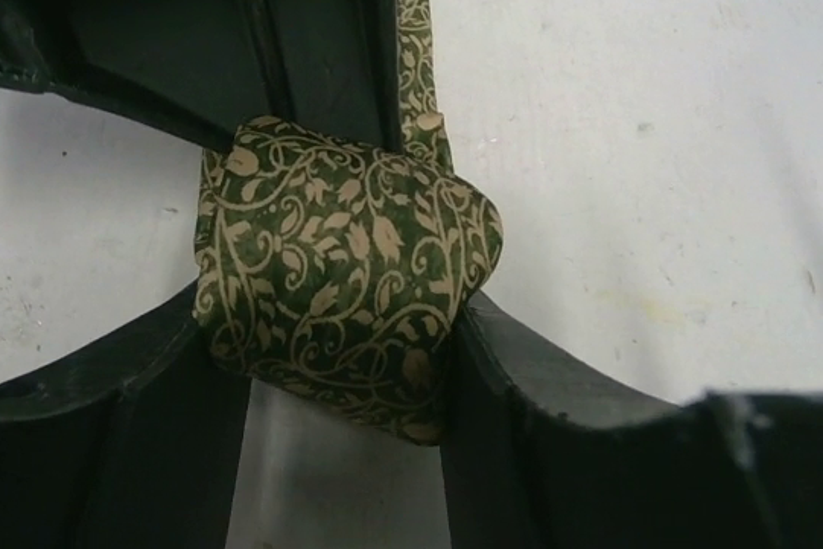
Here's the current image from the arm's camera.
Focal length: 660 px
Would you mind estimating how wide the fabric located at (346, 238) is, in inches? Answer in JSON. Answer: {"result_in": 1.8}
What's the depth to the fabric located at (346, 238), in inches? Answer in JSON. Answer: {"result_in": 4.2}
